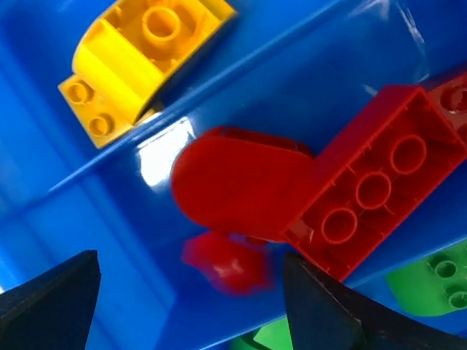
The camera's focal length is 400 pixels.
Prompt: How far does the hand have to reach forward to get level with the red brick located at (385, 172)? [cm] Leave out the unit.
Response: 1.4

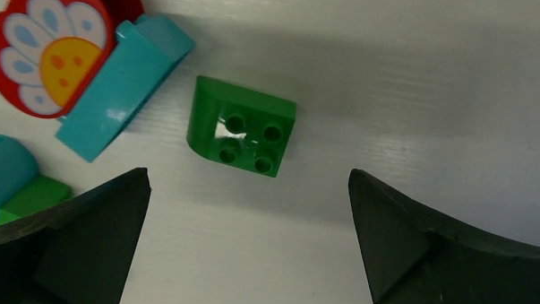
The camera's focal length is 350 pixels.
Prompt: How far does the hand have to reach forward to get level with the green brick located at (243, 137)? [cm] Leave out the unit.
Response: 1.4

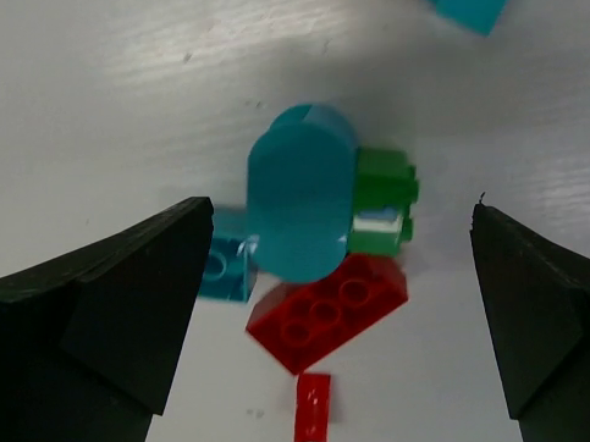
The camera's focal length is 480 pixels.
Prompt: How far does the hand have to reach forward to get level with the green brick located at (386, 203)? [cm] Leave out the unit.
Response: 1.5

